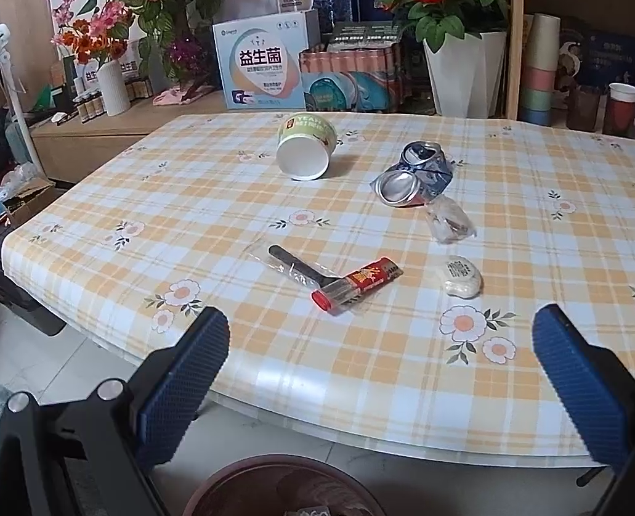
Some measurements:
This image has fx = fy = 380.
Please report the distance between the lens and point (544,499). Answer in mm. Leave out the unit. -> 510
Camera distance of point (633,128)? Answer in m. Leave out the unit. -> 0.58
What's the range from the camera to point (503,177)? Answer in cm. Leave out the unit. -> 45
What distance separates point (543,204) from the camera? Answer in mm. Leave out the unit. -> 396
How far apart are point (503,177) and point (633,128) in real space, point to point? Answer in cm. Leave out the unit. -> 48
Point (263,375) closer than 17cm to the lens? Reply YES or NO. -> NO
